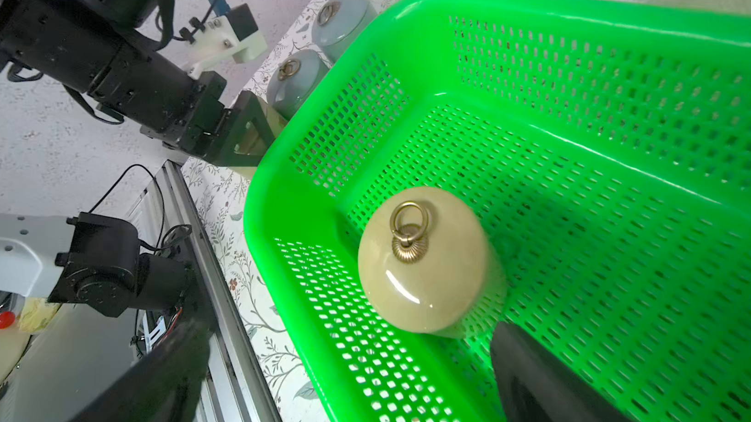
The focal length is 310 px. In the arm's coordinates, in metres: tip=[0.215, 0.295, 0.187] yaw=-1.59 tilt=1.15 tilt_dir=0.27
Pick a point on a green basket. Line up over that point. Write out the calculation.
Green basket: at (598, 119)
Spot straight below the gripper: (482, 373)
Offset right in the image ≈ 0.118 m
Offset up in the image ≈ 0.140 m
Image right, in the arm's axes = (cos(yaw), sin(yaw)) = (cos(-1.59), sin(-1.59)) = (-0.019, -1.000)
Image up, in the arm's axes = (-sin(yaw), cos(yaw)) = (1.000, -0.019)
Move = offset right × image right + offset up × image up = 0.118 × (-0.019, -1.000) + 0.140 × (1.000, -0.019) = (0.138, -0.121) m
New position = tip + move = (0.215, 0.295) + (0.138, -0.121) = (0.353, 0.174) m
Distance to move = √(0.138² + (-0.121)²) = 0.184 m
Lined up before moving (within 0.02 m)? 0.184 ≥ 0.02, so no
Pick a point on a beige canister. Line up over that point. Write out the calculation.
Beige canister: at (430, 268)
Spot straight below the gripper: (482, 373)
Offset right in the image ≈ 0.004 m
Offset up in the image ≈ 0.042 m
Image right, in the arm's axes = (cos(yaw), sin(yaw)) = (cos(-1.59), sin(-1.59)) = (-0.019, -1.000)
Image up, in the arm's axes = (-sin(yaw), cos(yaw)) = (1.000, -0.019)
Move = offset right × image right + offset up × image up = 0.004 × (-0.019, -1.000) + 0.042 × (1.000, -0.019) = (0.042, -0.005) m
New position = tip + move = (0.215, 0.295) + (0.042, -0.005) = (0.257, 0.290) m
Distance to move = √(0.042² + (-0.005)²) = 0.042 m
Lined up before moving (within 0.02 m)? 0.042 ≥ 0.02, so no
